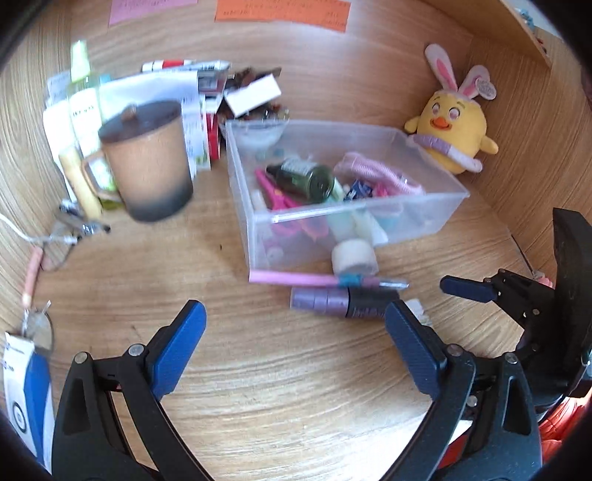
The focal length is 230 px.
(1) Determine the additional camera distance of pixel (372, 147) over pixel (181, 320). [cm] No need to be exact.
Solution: 23 cm.
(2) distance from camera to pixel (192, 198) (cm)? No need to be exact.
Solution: 25 cm.
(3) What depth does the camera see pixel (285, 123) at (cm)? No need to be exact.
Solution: 25 cm.
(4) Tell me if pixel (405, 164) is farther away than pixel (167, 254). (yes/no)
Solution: Yes.
